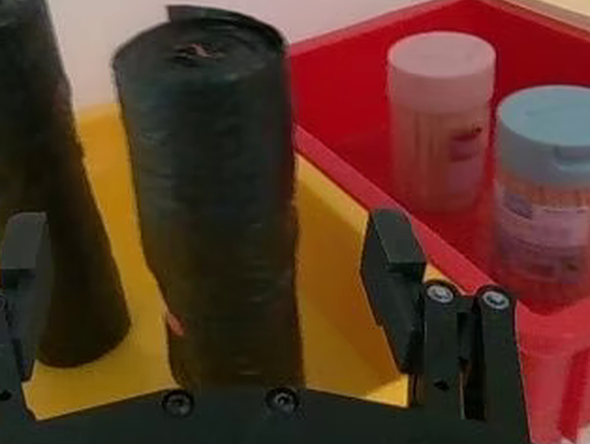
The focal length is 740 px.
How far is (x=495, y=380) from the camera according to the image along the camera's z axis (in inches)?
5.66

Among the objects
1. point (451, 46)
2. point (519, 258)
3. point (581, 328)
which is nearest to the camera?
point (581, 328)

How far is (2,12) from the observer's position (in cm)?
23.9

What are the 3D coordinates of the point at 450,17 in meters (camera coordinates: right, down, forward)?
(0.092, -0.122, 0.450)

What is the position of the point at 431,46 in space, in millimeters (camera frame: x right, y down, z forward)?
(66, -87, 372)

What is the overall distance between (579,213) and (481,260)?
66 mm

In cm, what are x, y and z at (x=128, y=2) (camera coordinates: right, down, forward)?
(-10.1, -13.3, 43.6)

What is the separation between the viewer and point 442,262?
0.260m

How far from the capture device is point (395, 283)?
0.532 ft

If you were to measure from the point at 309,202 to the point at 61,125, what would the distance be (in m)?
0.104

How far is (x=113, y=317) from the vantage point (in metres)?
0.329

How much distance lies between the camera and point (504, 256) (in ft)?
1.107

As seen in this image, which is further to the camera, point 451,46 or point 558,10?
point 558,10

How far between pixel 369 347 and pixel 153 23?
25.2cm

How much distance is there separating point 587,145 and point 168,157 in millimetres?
172

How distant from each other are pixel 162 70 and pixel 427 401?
10.3 centimetres

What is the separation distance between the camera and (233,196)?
0.201 m

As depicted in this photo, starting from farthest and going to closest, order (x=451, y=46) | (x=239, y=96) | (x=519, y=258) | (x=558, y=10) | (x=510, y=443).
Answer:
1. (x=558, y=10)
2. (x=451, y=46)
3. (x=519, y=258)
4. (x=239, y=96)
5. (x=510, y=443)

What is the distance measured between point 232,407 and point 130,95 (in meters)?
0.102

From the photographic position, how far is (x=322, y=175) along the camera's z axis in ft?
1.014

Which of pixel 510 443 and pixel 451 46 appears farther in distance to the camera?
pixel 451 46

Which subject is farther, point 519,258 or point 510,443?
point 519,258

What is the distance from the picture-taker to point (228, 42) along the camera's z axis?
201 millimetres
